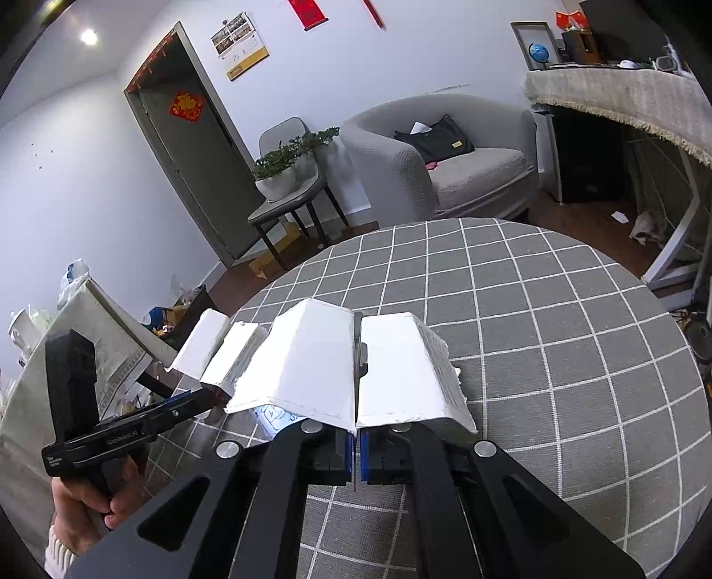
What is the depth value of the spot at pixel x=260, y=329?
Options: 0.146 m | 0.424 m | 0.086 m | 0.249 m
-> 0.249 m
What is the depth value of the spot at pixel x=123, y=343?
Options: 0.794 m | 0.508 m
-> 0.508 m
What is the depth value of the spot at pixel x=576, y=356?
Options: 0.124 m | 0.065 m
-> 0.124 m
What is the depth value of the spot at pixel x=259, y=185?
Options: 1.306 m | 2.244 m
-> 1.306 m
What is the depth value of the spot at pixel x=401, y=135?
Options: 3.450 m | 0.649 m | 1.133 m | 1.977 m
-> 1.133 m
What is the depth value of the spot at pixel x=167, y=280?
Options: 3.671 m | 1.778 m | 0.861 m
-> 1.778 m
